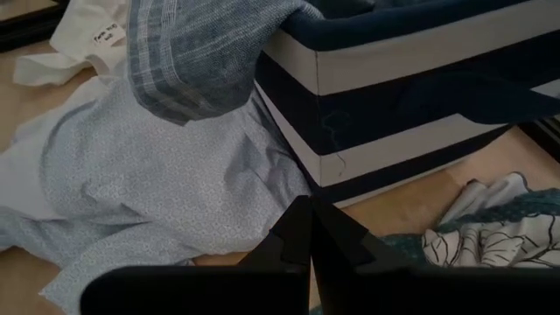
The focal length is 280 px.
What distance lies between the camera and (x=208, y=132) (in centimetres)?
34.3

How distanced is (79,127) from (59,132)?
2.7 cm

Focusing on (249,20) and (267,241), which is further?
(249,20)

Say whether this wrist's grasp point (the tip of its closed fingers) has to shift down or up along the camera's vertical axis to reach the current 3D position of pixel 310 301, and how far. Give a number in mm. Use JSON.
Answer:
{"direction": "down", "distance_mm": 124}

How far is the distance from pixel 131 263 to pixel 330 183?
0.213 metres

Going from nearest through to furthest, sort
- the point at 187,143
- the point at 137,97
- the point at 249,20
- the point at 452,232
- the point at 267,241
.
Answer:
the point at 267,241 < the point at 249,20 < the point at 137,97 < the point at 452,232 < the point at 187,143

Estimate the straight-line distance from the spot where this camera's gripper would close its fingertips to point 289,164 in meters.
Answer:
0.202

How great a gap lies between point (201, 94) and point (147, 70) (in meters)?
0.028

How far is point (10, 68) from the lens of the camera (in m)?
0.534

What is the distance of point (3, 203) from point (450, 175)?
1.652ft

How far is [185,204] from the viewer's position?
0.897 feet

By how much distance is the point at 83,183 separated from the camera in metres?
0.271

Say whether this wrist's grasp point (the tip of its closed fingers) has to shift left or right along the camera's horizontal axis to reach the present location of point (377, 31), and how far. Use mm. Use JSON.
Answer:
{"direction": "right", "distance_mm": 27}

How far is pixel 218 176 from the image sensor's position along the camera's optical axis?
0.969 feet

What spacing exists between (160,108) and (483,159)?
387 mm

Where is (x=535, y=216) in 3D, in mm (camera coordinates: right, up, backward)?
(190, -43, -211)

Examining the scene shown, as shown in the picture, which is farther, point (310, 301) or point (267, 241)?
point (310, 301)

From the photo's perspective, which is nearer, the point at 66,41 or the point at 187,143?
the point at 187,143

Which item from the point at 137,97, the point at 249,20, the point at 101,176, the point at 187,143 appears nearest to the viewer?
the point at 249,20

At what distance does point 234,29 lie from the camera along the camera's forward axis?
0.382 ft

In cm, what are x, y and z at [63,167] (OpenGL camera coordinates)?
(-22.4, -0.8, -28.8)

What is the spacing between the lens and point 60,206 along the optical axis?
0.931 ft

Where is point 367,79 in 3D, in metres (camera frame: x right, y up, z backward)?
(0.040, 0.037, -0.132)

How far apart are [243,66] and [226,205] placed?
0.586ft

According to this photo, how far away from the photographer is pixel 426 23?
117mm

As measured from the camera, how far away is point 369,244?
0.219 feet

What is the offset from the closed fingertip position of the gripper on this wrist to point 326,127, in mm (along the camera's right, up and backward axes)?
(14, 36, -47)
